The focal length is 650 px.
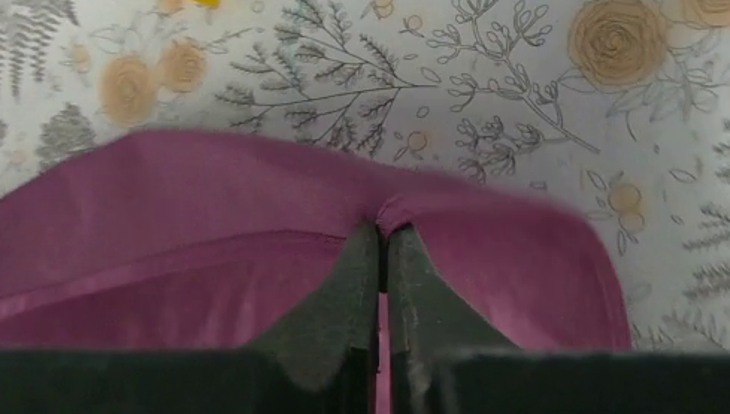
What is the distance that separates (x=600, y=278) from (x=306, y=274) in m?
0.14

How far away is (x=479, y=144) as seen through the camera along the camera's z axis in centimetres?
28.5

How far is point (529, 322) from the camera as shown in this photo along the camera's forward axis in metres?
0.27

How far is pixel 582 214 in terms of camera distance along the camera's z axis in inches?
10.62

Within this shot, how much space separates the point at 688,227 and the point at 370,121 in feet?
0.48

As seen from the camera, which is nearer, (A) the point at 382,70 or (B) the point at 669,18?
(B) the point at 669,18

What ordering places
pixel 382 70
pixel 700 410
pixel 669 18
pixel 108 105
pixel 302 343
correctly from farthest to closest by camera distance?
pixel 108 105
pixel 382 70
pixel 669 18
pixel 302 343
pixel 700 410

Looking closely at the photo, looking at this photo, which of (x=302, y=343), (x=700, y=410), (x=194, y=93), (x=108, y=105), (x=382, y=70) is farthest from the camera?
(x=108, y=105)

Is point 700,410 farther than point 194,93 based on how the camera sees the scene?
No

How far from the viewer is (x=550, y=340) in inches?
10.64

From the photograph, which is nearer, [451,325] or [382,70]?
[451,325]

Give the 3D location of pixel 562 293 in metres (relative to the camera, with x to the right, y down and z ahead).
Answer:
(0.082, 0.036, 0.267)

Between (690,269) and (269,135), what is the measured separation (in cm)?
20.3

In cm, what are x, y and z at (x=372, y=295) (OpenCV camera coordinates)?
(0.1, 1.4, 10.3)

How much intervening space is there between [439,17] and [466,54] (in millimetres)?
22

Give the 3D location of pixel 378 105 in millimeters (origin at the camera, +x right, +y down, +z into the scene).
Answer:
(7, -48, 304)

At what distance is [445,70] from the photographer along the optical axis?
289 millimetres

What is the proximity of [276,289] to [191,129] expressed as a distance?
0.10 metres

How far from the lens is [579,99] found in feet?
0.87

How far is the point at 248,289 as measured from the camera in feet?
1.14

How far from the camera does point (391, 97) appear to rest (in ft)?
0.98

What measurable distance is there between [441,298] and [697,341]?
0.20 metres

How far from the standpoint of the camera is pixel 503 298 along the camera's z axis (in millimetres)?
277
